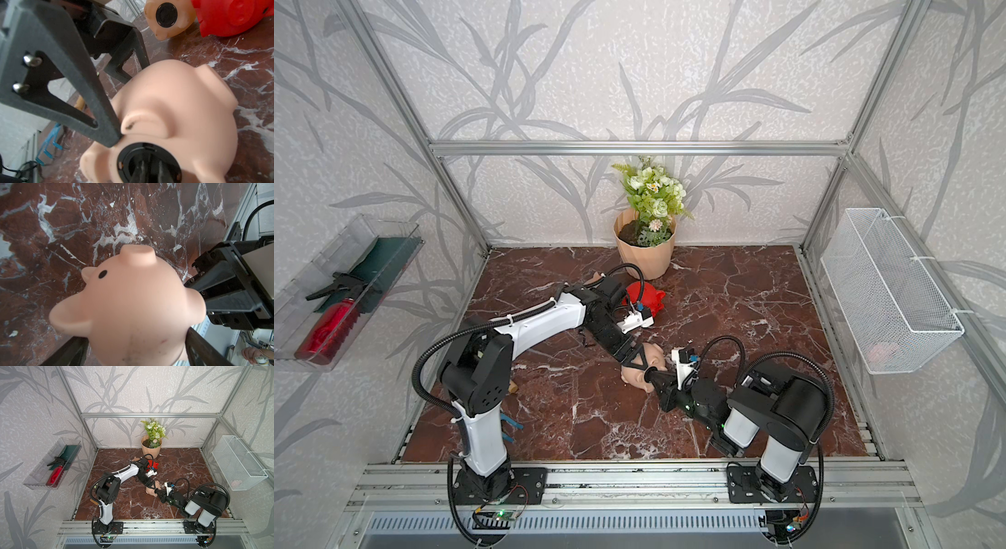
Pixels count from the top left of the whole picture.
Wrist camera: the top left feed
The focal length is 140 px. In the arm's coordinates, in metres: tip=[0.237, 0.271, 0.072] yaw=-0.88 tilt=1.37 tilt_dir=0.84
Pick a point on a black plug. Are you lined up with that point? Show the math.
Black plug: at (124, 162)
Going straight down, the gripper lands at: (151, 167)
Error right in the picture ≈ -0.013 m
Error up in the picture ≈ 0.002 m
Picture right, in the arm's axes = (cos(yaw), sin(yaw)) = (cos(-0.88), sin(-0.88)) = (0.637, -0.771)
Picture up, in the arm's axes = (-sin(yaw), cos(yaw)) = (0.771, 0.637)
Move = error right × picture right + error up × picture up = -0.013 × (0.637, -0.771) + 0.002 × (0.771, 0.637) = (-0.007, 0.011) m
New position = tip + move = (0.237, 0.271) + (-0.007, 0.011) = (0.230, 0.282) m
Distance to move = √((-0.007)² + 0.011²) = 0.013 m
Lined up (within 0.02 m)? 0.013 < 0.02, so yes
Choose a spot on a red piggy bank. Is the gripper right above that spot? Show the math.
Red piggy bank: at (234, 1)
Going straight down, the gripper lands at: (151, 167)
Error right in the picture ≈ 0.118 m
Error up in the picture ≈ 0.145 m
Picture right, in the arm's axes = (cos(yaw), sin(yaw)) = (cos(-0.88), sin(-0.88)) = (0.637, -0.771)
Picture up, in the arm's axes = (-sin(yaw), cos(yaw)) = (0.771, 0.637)
Move = error right × picture right + error up × picture up = 0.118 × (0.637, -0.771) + 0.145 × (0.771, 0.637) = (0.187, 0.001) m
New position = tip + move = (0.237, 0.271) + (0.187, 0.001) = (0.424, 0.272) m
Distance to move = √(0.187² + 0.001²) = 0.187 m
Lined up (within 0.02 m)? 0.187 ≥ 0.02, so no
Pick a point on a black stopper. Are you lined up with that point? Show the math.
Black stopper: at (166, 14)
Going straight down, the gripper lands at: (151, 167)
Error right in the picture ≈ 0.038 m
Error up in the picture ≈ 0.267 m
Picture right, in the arm's axes = (cos(yaw), sin(yaw)) = (cos(-0.88), sin(-0.88)) = (0.637, -0.771)
Picture up, in the arm's axes = (-sin(yaw), cos(yaw)) = (0.771, 0.637)
Move = error right × picture right + error up × picture up = 0.038 × (0.637, -0.771) + 0.267 × (0.771, 0.637) = (0.230, 0.141) m
New position = tip + move = (0.237, 0.271) + (0.230, 0.141) = (0.467, 0.412) m
Distance to move = √(0.230² + 0.141²) = 0.270 m
Lined up (within 0.02 m)? 0.270 ≥ 0.02, so no
